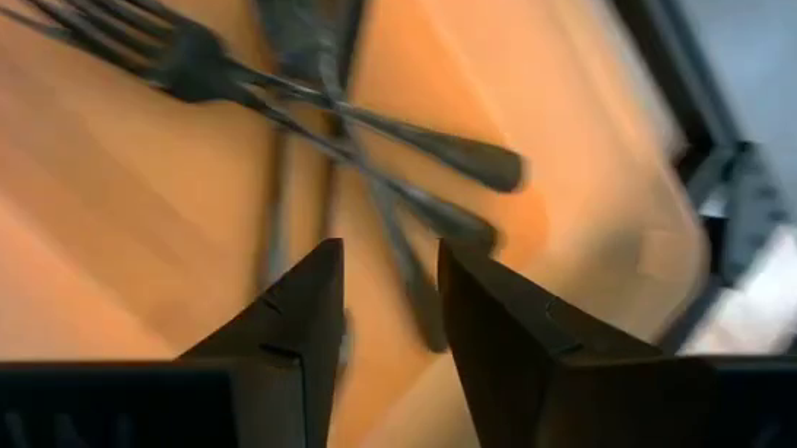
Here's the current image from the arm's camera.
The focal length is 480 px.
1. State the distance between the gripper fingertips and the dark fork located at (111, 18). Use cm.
12.1 cm
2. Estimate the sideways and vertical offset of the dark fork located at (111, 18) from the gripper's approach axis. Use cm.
8.9 cm left, 5.2 cm up
